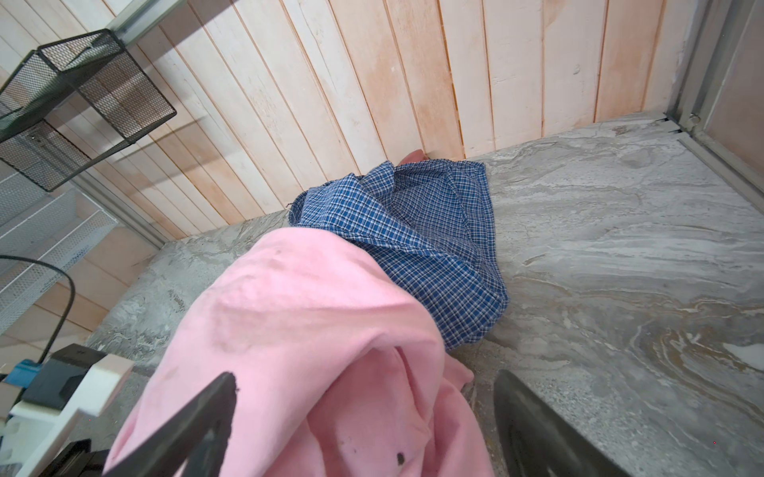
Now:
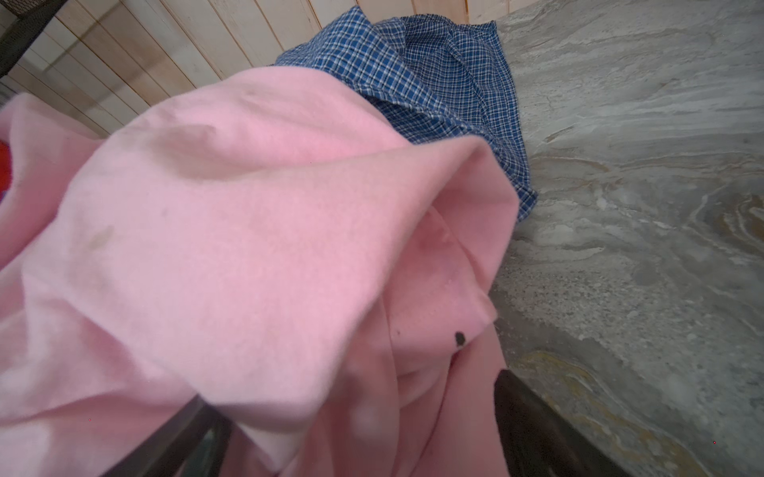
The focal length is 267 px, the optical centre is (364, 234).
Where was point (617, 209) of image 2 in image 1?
[579, 329]
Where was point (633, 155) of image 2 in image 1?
[588, 285]
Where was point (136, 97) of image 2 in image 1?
[188, 183]
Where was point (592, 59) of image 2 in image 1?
[557, 200]
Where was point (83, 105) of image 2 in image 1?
[141, 185]
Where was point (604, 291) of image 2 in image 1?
[571, 399]
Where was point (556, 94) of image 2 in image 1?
[532, 225]
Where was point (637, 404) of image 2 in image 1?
out of view
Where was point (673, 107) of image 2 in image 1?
[614, 250]
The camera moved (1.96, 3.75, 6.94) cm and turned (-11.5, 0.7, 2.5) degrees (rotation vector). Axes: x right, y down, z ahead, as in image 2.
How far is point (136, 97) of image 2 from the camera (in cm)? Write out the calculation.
Same point in image 1: (188, 183)
Lens distortion: small, but non-square pixels can throw off triangulation
Depth ~ 55.2 cm
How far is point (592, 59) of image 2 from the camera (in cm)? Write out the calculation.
Same point in image 1: (557, 200)
Lens distortion: small, but non-square pixels can throw off triangulation
Depth ~ 24.5 cm
